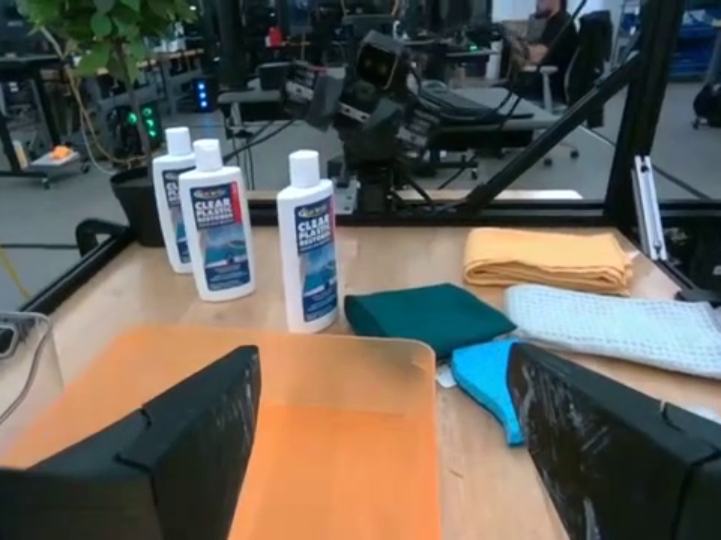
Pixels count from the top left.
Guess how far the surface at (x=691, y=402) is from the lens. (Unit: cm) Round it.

40 centimetres.

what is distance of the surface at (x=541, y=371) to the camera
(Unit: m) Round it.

0.09 metres.

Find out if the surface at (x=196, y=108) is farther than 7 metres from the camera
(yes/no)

No.

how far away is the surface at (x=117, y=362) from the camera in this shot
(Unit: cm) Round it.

37 centimetres.

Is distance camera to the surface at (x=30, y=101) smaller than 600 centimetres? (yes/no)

Yes.

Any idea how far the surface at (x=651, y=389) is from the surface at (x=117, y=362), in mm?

435 millimetres.

